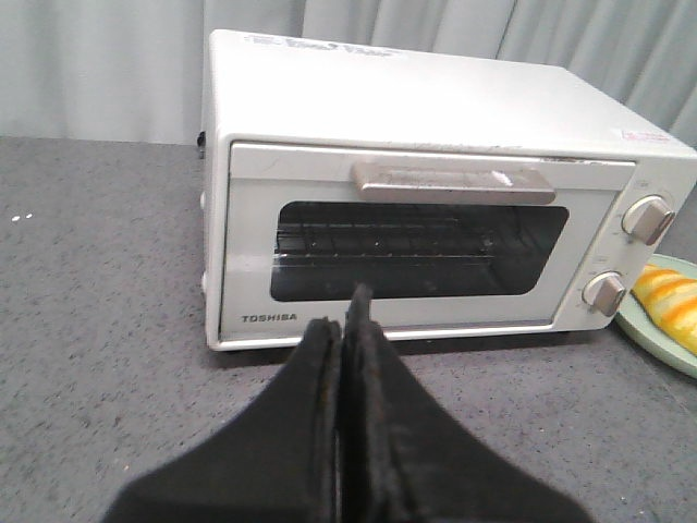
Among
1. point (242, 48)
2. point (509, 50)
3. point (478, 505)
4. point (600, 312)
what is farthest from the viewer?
point (509, 50)

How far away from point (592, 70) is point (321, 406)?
0.837 m

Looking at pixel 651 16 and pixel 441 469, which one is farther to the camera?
pixel 651 16

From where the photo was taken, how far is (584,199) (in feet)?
1.307

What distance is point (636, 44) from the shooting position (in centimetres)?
77.9

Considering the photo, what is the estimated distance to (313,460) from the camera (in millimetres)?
65

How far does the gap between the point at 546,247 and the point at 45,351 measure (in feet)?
1.294

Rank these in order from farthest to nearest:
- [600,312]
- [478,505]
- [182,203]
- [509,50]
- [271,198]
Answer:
[509,50] > [182,203] > [600,312] > [271,198] > [478,505]

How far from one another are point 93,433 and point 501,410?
0.303 m

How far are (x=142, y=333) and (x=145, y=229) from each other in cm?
15.2

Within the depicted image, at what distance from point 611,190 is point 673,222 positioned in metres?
0.463

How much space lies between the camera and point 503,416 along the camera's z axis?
16.85 inches

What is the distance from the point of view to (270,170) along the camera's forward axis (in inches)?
12.73

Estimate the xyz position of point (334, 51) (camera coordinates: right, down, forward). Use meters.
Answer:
(-0.013, -0.163, 0.471)

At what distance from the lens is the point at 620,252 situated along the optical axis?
43.9 cm

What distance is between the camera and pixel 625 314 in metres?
0.560

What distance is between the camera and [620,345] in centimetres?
52.5

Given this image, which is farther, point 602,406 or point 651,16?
point 651,16

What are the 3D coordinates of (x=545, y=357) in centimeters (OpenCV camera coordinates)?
(17.9, 11.1, 49.3)

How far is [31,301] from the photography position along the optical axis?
44.8 centimetres

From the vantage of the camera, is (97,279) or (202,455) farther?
(97,279)

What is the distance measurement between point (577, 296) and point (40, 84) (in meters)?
0.628

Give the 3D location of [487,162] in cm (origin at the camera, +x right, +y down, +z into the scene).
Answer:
(9.0, -4.9, 35.0)
